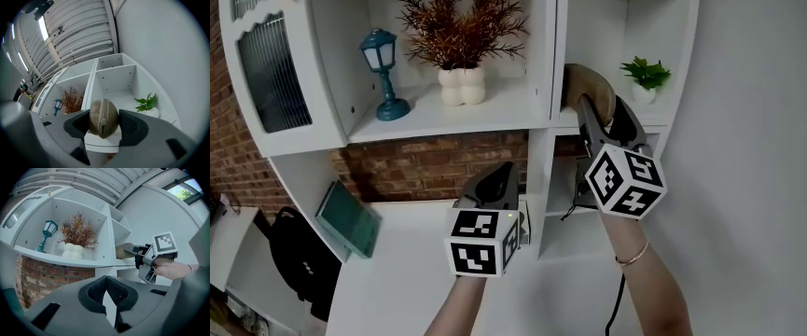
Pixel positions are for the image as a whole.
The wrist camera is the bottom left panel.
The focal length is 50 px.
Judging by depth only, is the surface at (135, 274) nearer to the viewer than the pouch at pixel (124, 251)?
nope

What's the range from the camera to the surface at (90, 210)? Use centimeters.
~25 cm

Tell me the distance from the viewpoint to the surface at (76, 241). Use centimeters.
~23 cm

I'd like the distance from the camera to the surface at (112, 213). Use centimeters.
~54 cm

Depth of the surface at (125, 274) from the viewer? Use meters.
~0.43 m

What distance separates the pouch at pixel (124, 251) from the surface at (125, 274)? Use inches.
~12 in

